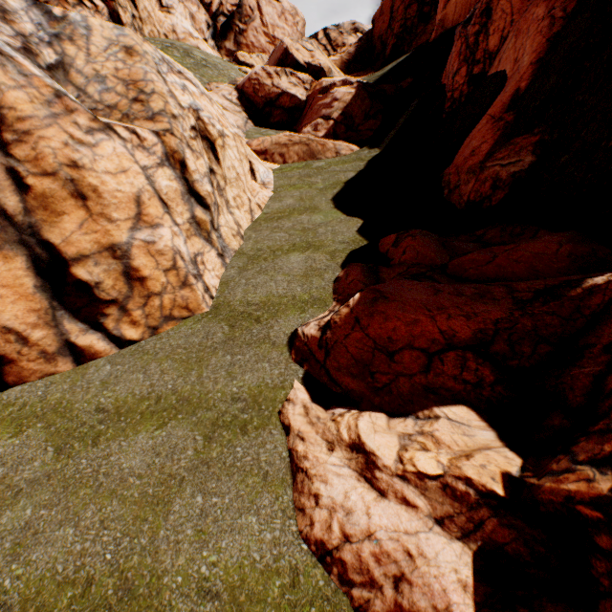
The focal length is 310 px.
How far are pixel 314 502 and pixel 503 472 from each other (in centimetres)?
285

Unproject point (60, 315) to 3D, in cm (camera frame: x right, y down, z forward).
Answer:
(-589, 22, 735)

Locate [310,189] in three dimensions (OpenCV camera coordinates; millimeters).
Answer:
(214, -5778, 15219)

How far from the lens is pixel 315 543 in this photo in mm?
4586

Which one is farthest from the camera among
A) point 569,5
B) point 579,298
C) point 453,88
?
point 453,88

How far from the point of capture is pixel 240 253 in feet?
36.3

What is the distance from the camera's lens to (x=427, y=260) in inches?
336

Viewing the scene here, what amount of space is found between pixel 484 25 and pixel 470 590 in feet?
58.0

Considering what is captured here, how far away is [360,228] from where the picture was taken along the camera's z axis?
38.1ft

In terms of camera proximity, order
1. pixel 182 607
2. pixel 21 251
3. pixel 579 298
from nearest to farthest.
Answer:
pixel 182 607
pixel 579 298
pixel 21 251

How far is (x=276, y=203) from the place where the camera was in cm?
1413

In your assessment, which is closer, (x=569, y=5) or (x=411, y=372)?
(x=411, y=372)

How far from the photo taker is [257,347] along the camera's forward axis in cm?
759

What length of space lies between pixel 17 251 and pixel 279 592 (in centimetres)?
846

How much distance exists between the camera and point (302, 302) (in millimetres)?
8711

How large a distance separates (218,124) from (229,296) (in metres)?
7.02

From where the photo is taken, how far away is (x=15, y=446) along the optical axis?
20.1ft

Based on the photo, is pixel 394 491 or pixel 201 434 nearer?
pixel 394 491

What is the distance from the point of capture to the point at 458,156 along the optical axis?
11.7 m

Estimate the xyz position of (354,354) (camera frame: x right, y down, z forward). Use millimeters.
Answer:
(1050, 1050, 6652)

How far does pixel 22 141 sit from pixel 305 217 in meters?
8.69

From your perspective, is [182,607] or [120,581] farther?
[120,581]

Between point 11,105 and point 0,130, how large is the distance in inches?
23.9
